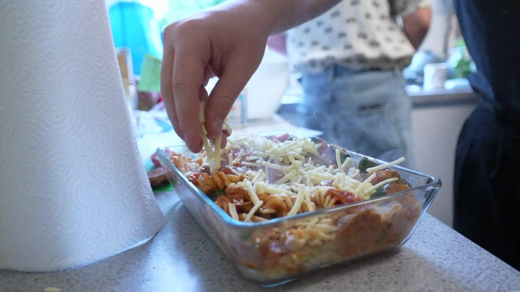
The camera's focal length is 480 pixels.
What's the z-distance of the cooked pasta from the camera? (Unit: meters) Digits only.
0.456
Which object has the greater depth, the pile of grated cheese at column 297, row 172 or the glass baking dish at column 309, row 226?
pile of grated cheese
Which is farther away in this picture, the surface at column 81, row 171 or the surface at column 282, row 158?
surface at column 282, row 158
How far does the cooked pasta at column 295, row 192 sit from the shredded cheese at column 384, row 165? (Unit: meters) Digits only.
0.105
How far does the pile of grated cheese at column 297, row 172 sit from the surface at column 282, row 158? (Unit: meters) Digits only.
0.051
